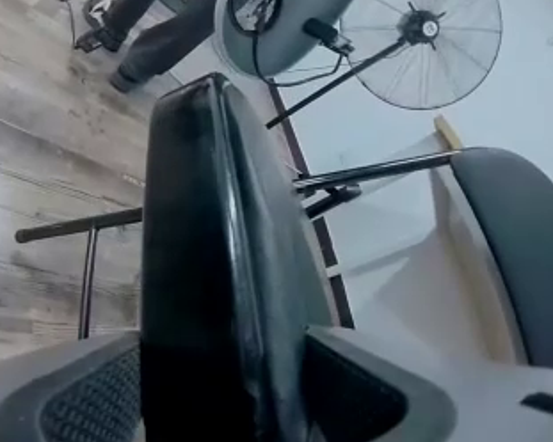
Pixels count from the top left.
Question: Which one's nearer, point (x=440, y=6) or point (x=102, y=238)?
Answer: point (x=102, y=238)

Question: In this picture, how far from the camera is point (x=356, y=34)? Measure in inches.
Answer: 41.6

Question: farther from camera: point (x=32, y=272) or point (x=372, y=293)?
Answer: point (x=372, y=293)

